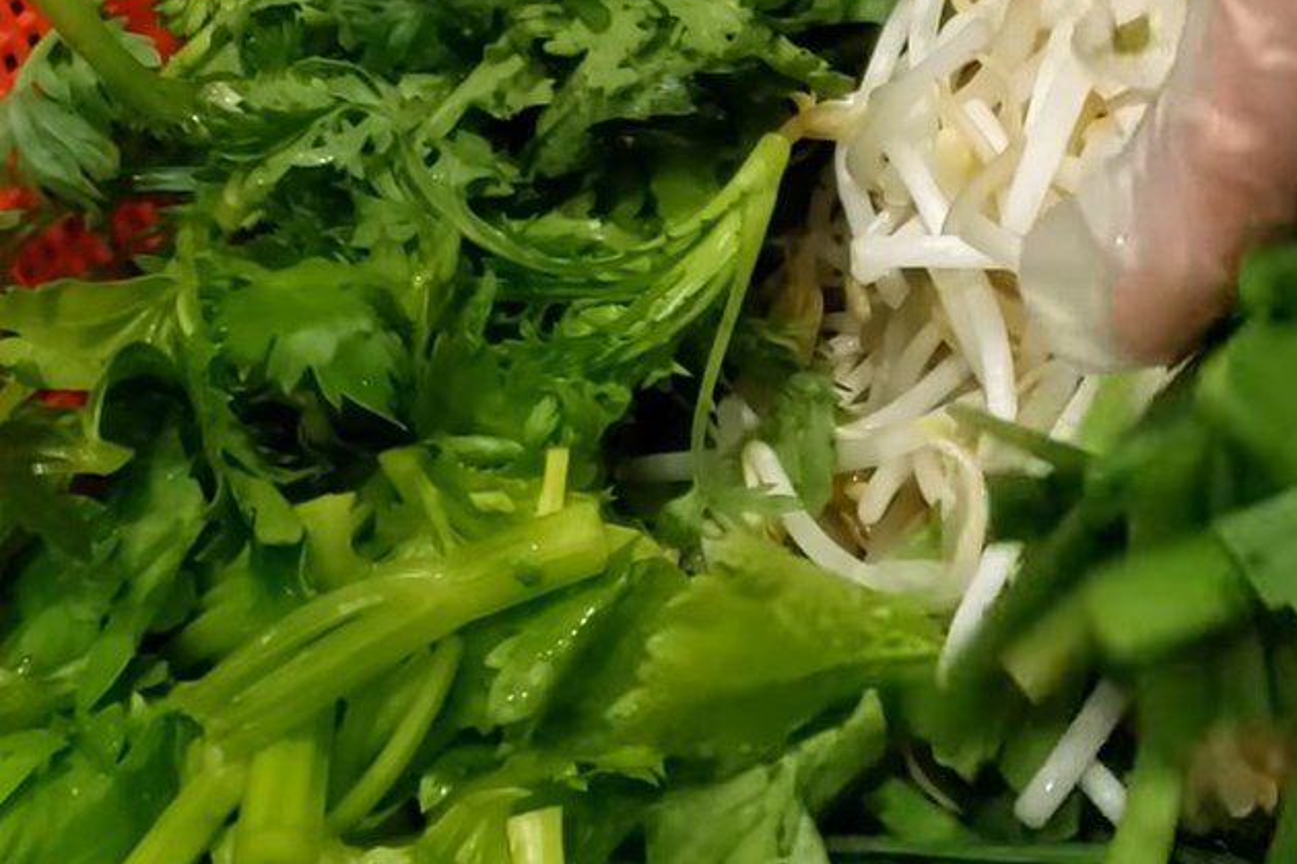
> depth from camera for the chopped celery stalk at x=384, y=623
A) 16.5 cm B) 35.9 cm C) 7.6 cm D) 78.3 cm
B) 35.9 cm
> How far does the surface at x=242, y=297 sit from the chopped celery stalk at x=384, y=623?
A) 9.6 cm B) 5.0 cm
B) 5.0 cm
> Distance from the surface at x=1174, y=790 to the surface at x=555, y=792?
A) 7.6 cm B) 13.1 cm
A) 7.6 cm
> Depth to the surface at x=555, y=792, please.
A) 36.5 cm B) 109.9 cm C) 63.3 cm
A) 36.5 cm
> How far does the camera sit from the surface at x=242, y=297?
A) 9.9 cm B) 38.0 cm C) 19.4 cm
B) 38.0 cm
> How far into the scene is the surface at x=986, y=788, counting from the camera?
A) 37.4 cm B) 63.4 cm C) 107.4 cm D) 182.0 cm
A) 37.4 cm
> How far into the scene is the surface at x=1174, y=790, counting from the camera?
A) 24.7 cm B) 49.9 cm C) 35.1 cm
C) 35.1 cm
